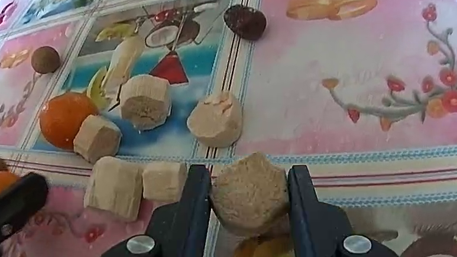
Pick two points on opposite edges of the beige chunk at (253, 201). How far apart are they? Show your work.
Real size ≈ 2.3 cm
Edges: (235, 161), (267, 230)
Size in the image = √((267 - 235)² + (230 - 161)²) = 76 px
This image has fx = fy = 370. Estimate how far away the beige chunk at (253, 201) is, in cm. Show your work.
Distance = focal length × real size / size in the image = 370 × 2.3 / 76 = 11.2 cm
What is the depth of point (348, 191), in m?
0.135
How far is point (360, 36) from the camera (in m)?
0.184
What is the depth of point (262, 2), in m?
0.225
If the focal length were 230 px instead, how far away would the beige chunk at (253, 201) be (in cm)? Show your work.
Distance = focal length × real size / size in the image = 230 × 2.3 / 76 = 7.0 cm
